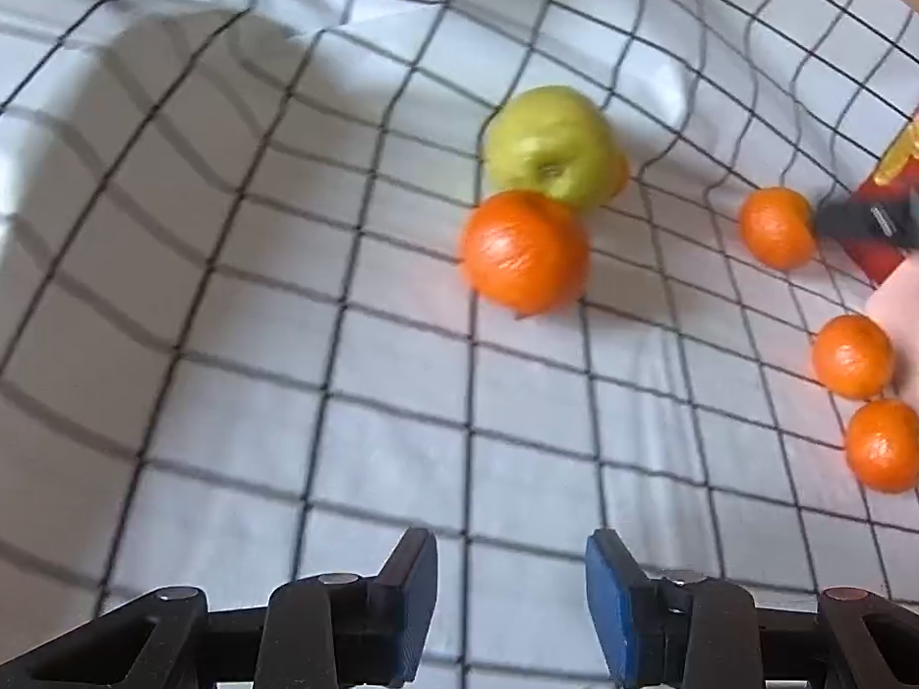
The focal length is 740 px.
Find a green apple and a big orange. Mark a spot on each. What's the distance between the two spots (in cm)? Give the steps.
Green apple: at (551, 145), depth ≈ 28.1 cm
Big orange: at (525, 252), depth ≈ 24.8 cm
Difference in the image plane ≈ 5.0 cm
Depth difference = 28.1 - 24.8 = 3.3 cm
Distance = sqrt(difference in the image plane^2 + depth difference^2) = sqrt(5.0^2 + 3.3^2) = 6.0 cm
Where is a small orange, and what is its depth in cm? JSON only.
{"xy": [775, 227], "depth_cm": 37.1}
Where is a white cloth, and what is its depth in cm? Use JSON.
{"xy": [269, 350], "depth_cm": 22.0}
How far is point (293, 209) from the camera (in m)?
0.263
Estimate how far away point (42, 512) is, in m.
0.154
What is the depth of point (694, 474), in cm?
26.5
